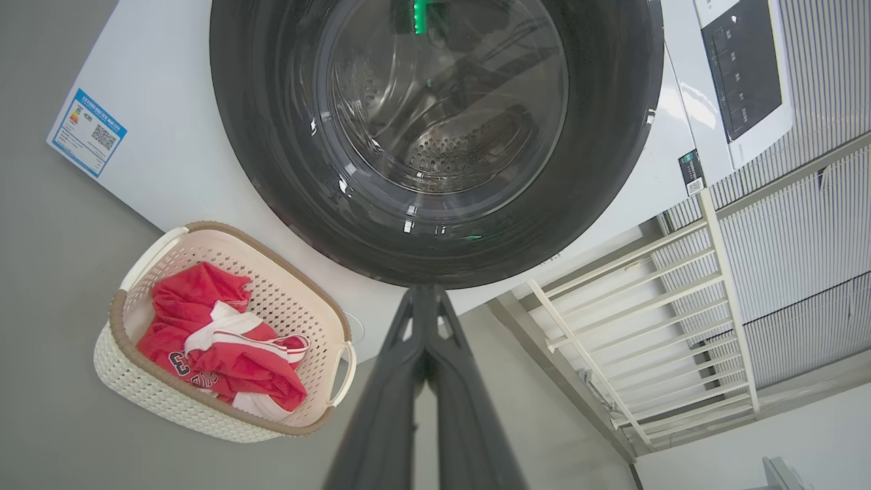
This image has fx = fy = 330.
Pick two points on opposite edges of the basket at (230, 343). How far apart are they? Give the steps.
True span ~ 25.4 cm
Opposite edges: (185, 426), (278, 257)
Apparent span = sqrt((278 - 185)**2 + (426 - 257)**2) = 193 px
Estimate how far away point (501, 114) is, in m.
0.419
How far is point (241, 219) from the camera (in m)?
0.493
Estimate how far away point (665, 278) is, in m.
1.794
